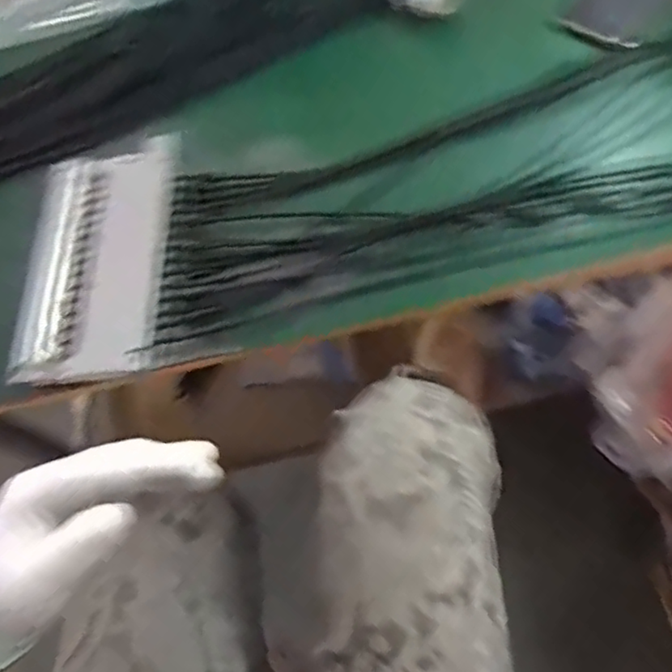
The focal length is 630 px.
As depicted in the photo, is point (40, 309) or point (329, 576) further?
point (40, 309)

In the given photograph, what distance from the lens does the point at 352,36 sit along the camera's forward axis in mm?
606

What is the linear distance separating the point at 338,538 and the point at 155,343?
0.645ft

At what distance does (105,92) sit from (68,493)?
42.6 centimetres

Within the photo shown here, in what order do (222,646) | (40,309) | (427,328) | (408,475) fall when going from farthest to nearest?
1. (427,328)
2. (222,646)
3. (40,309)
4. (408,475)

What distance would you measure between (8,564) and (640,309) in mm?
658

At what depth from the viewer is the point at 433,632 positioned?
1.370ft

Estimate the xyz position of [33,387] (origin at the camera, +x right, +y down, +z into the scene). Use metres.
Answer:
(-0.227, 0.038, 0.491)

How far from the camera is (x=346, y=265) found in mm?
501

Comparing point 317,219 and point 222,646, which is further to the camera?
point 222,646

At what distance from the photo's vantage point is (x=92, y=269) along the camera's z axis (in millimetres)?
523

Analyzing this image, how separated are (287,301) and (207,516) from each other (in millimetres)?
291

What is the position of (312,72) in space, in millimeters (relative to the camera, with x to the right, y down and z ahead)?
(-23, -252, 600)

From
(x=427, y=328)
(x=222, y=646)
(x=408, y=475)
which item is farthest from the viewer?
(x=427, y=328)

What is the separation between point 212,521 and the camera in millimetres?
668

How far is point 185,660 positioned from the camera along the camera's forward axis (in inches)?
21.92

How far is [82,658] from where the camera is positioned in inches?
22.23

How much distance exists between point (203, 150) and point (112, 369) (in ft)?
0.681

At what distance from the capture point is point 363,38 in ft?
1.979

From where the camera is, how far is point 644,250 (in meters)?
0.479

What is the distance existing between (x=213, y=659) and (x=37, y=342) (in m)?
0.307

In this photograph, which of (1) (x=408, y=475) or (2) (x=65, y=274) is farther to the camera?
(2) (x=65, y=274)

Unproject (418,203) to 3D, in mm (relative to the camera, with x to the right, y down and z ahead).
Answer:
(69, -110, 519)
